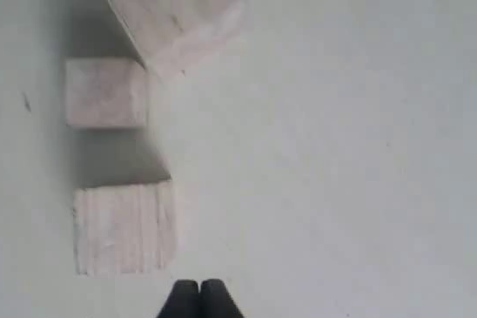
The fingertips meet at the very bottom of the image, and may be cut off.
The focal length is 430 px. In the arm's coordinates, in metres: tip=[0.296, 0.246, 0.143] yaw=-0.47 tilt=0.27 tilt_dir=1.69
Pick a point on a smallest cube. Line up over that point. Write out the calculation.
Smallest cube: pixel (104, 92)
Spot straight below the gripper: (229, 209)
Offset right in the image ≈ -0.069 m
Offset up in the image ≈ 0.070 m
Image right, in the arm's axes = (cos(yaw), sin(yaw)) = (cos(-0.47), sin(-0.47)) = (0.892, -0.453)
Image up, in the arm's axes = (-sin(yaw), cos(yaw)) = (0.453, 0.892)
Move = offset right · image right + offset up · image up = -0.069 · (0.892, -0.453) + 0.070 · (0.453, 0.892) = (-0.030, 0.094) m
New position = tip + move = (0.296, 0.246) + (-0.030, 0.094) = (0.266, 0.340) m
Length of the move = √((-0.030)² + 0.094²) = 0.099 m
Lined up before moving (within 0.02 m)? 0.099 ≥ 0.02, so no
